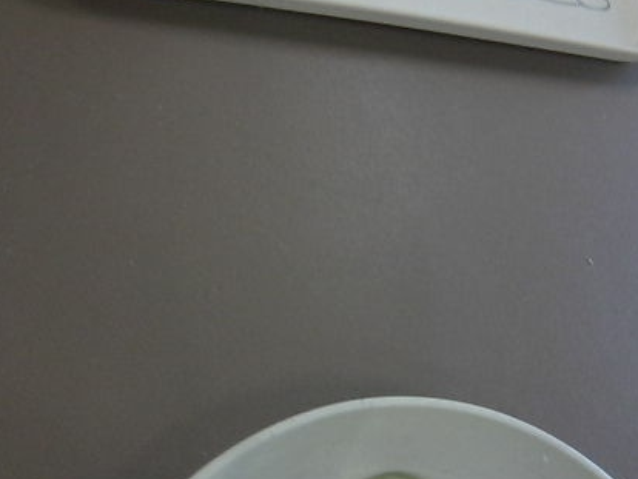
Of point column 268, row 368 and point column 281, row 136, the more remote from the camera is point column 281, row 136.
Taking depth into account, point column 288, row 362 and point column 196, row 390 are 31 millimeters apart.
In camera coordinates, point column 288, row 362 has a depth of 240 millimeters.
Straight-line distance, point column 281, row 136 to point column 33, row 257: 99 millimeters.
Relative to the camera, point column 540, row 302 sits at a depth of 271 millimeters.
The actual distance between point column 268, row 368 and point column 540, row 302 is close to 108 millimeters.
